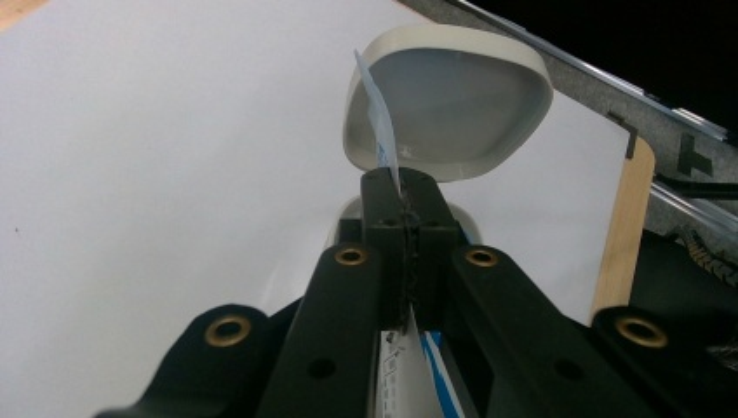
Prompt: What depth would a depth sensor at the camera report for the spot at column 683, row 128? Give it in cm.
Response: Close to 137.5 centimeters.

Prompt: What depth would a depth sensor at the camera report for the spot at column 26, row 126? Give it in cm.
Response: Close to 26.4 centimeters.

Prompt: What depth would a depth sensor at the camera report for the spot at column 677, row 105? Give it in cm.
Response: Close to 131.4 centimeters.

Prompt: What depth would a depth sensor at the camera report for the spot at column 30, row 295? Give it in cm.
Response: Close to 22.4 centimeters.

Prompt: What depth would a depth sensor at the camera report for the spot at column 89, row 131? Give it in cm.
Response: Close to 27.2 centimeters.

